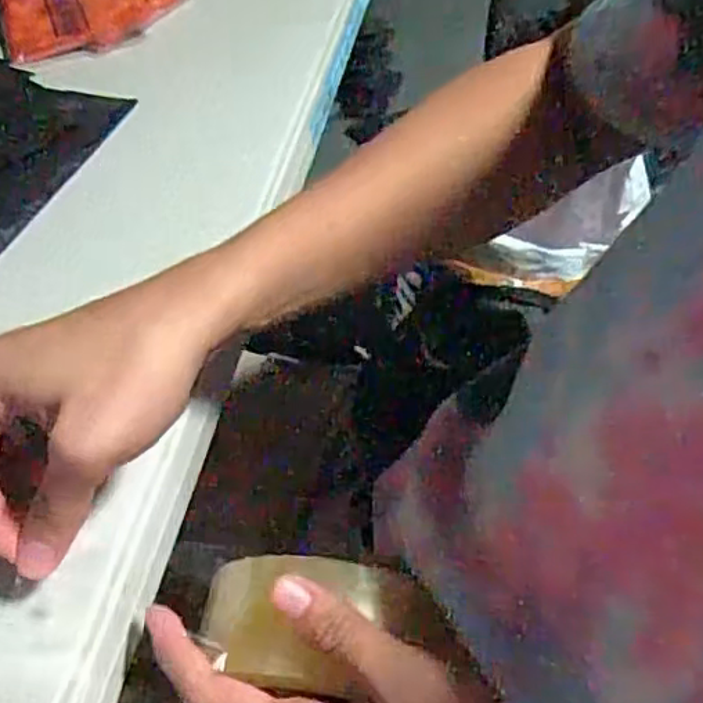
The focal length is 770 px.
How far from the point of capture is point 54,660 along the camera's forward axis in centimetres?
28.3

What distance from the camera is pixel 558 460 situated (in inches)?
11.26

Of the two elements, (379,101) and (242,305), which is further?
(379,101)

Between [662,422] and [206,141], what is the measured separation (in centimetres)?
45.3

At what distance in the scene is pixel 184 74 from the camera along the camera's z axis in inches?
24.56

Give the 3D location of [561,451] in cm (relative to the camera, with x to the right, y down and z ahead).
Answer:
(7.4, 3.6, 28.6)

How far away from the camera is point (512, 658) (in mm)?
269

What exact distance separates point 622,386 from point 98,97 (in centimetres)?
45.2

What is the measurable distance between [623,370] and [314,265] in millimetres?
132

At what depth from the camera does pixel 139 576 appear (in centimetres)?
32.3

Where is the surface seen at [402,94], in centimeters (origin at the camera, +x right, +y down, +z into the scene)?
(7.4, -39.5, 120.9)

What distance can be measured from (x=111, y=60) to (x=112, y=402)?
412 millimetres

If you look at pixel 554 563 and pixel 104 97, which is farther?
pixel 104 97

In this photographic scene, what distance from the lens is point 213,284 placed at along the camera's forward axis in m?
0.31

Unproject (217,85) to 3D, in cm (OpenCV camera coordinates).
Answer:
(-11.5, -22.8, 65.2)

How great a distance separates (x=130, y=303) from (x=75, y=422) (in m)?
0.06

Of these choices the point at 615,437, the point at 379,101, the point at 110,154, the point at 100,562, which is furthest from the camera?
the point at 379,101

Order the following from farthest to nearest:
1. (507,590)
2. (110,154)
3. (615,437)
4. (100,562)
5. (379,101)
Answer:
1. (379,101)
2. (110,154)
3. (100,562)
4. (507,590)
5. (615,437)

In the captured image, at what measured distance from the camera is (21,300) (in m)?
0.45

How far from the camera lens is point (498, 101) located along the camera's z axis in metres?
0.38

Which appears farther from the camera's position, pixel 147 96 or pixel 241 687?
pixel 147 96

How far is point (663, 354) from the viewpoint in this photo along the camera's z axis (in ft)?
0.80
